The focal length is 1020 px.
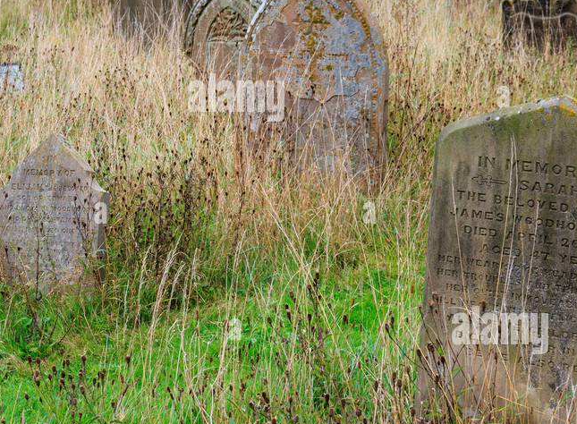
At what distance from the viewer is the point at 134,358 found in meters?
4.17

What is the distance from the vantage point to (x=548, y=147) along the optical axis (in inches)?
130

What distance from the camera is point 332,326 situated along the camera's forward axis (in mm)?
4179

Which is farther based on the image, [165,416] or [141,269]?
[141,269]

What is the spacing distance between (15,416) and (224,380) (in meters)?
0.79

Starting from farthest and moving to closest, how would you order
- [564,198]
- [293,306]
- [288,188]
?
[288,188], [293,306], [564,198]

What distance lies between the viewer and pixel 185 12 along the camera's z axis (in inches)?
385

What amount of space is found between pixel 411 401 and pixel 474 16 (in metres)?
6.82

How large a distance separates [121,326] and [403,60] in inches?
136

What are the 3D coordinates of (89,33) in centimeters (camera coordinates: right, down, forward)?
(-196, -176, 991)

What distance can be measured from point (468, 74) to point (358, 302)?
3.13 meters

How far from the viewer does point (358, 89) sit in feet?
19.5

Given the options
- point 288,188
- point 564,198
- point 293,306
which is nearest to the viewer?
point 564,198

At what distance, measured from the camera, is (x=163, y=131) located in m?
6.13

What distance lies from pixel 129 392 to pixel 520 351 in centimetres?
142

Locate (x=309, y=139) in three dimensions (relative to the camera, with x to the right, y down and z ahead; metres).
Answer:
(0.12, -0.42, 5.83)

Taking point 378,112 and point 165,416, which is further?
point 378,112

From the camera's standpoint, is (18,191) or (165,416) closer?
(165,416)

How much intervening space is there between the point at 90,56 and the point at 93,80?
94cm

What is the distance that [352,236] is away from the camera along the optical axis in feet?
17.7

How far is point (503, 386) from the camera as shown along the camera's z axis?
3452mm

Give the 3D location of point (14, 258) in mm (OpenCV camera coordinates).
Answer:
(-1319, 223, 4873)

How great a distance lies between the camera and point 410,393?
3.58 metres
